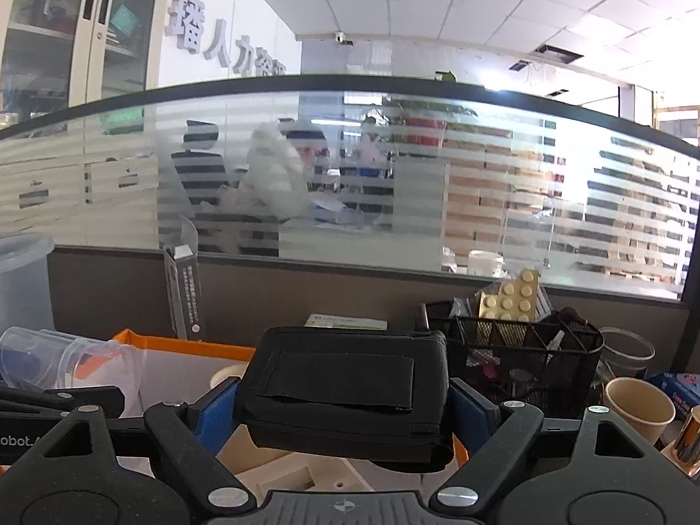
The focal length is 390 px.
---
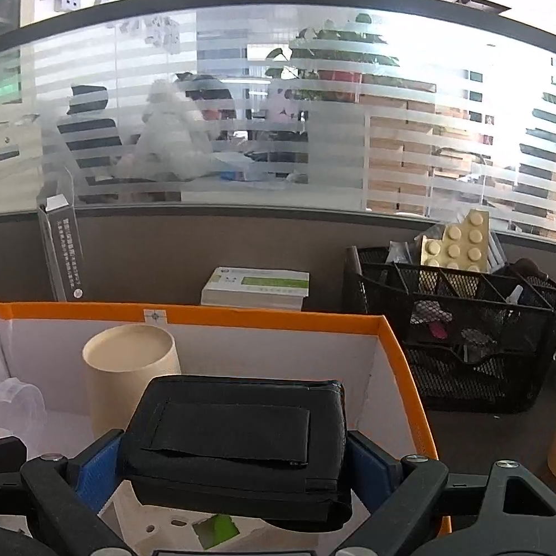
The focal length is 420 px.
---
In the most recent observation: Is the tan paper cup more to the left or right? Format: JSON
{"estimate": "left"}

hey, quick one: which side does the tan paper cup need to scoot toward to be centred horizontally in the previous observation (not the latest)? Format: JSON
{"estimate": "left"}

